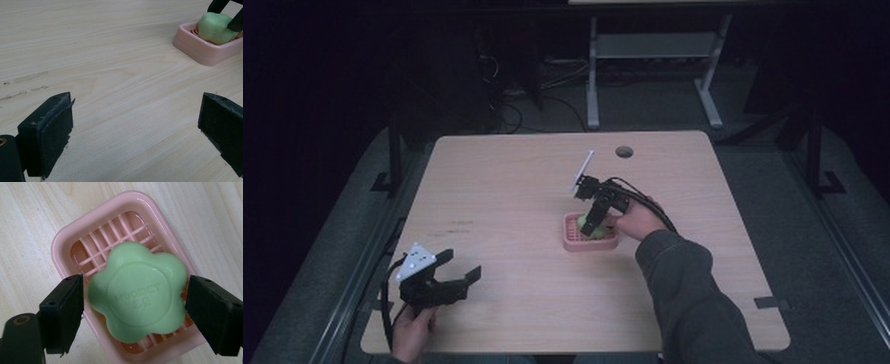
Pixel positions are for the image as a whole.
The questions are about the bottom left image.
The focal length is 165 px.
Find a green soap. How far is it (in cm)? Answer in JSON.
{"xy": [138, 296], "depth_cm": 9.5}
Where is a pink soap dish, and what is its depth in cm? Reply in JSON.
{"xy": [68, 239], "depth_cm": 11.5}
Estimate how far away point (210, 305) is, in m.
0.076
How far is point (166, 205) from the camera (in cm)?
14.2
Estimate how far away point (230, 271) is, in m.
0.142
